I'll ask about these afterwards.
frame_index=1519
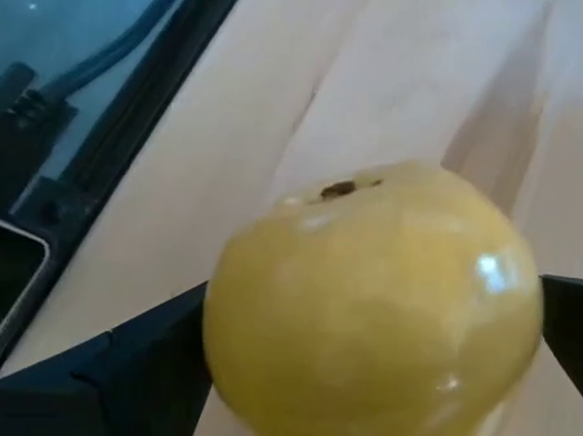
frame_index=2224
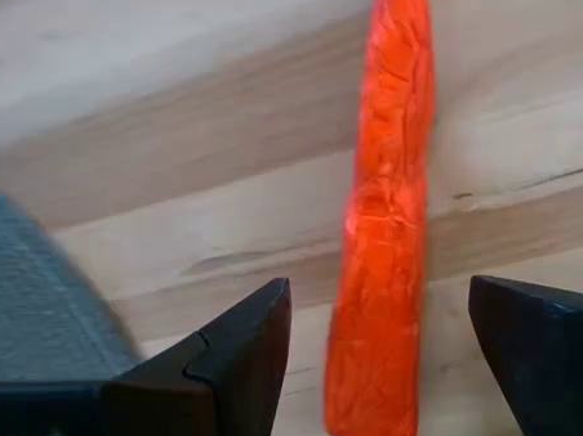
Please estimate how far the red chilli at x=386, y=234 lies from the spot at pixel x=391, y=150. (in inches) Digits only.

0.9

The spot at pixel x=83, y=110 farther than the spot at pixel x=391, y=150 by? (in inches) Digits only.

1.6

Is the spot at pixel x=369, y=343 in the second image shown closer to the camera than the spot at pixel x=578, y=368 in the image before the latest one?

no

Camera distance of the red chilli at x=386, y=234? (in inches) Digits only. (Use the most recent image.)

4.2

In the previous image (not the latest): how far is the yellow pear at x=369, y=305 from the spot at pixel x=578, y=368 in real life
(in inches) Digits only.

2.1

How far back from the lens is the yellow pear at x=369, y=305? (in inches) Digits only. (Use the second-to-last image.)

2.7

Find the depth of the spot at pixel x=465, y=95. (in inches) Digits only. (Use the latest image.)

4.5

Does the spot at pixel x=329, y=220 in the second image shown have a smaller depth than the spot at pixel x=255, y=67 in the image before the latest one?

yes

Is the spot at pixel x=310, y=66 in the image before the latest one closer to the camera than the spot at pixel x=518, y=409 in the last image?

no

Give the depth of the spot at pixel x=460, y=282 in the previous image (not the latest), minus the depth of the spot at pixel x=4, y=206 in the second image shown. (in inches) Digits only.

-3.5

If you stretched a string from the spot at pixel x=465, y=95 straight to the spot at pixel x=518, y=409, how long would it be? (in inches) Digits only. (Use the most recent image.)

3.3

